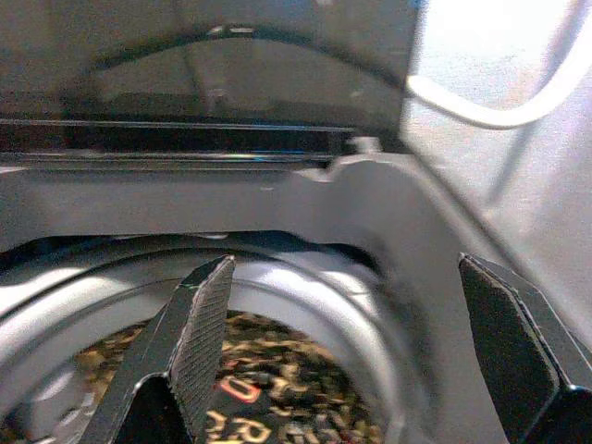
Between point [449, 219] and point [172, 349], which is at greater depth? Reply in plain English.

From the camera's viewpoint, the farther of point [449, 219] and point [172, 349] is point [449, 219].

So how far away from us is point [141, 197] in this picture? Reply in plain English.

Along the camera's viewing axis, point [141, 197] is 13.6 in out.

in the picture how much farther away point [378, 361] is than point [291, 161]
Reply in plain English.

With point [291, 161] set to zero depth, point [378, 361] sits at 2.2 in.

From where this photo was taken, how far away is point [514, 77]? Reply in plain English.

Looking through the camera, point [514, 77] is about 22.2 in away.

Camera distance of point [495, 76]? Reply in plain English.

The distance from the camera to point [495, 76] is 22.0 in.

